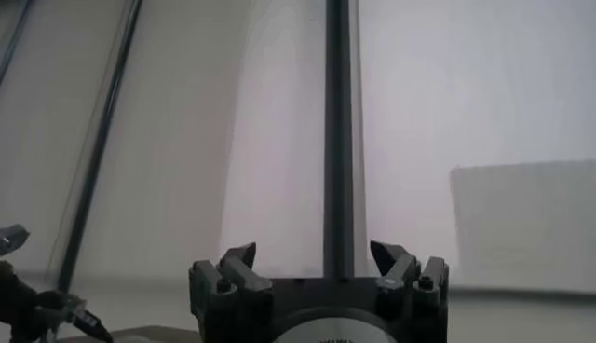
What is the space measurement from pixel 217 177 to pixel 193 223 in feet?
0.636

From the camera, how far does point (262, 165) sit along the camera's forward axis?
44.50 inches

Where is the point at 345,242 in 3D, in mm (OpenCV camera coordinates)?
(138, 215, 983)

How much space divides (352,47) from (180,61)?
769 millimetres

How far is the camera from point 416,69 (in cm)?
103.4

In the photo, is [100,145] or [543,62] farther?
[100,145]

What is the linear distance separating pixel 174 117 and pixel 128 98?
302mm

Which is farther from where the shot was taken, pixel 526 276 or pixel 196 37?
pixel 196 37

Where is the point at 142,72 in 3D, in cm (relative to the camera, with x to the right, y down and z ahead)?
(-73.9, -47.6, 142.2)

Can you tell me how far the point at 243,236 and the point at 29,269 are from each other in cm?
100.8

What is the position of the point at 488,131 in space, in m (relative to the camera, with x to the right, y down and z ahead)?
(0.559, -0.129, 0.917)

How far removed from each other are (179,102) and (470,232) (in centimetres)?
118.8

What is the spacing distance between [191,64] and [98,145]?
559 mm

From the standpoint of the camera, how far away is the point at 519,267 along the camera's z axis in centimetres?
81.1

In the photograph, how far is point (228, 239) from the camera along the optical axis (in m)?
1.109

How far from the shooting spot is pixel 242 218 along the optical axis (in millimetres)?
1110

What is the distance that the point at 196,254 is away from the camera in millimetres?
1126

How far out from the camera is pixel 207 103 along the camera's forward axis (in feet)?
4.152

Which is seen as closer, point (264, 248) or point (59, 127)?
point (264, 248)

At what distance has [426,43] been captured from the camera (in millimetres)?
1048

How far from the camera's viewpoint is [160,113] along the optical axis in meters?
1.325
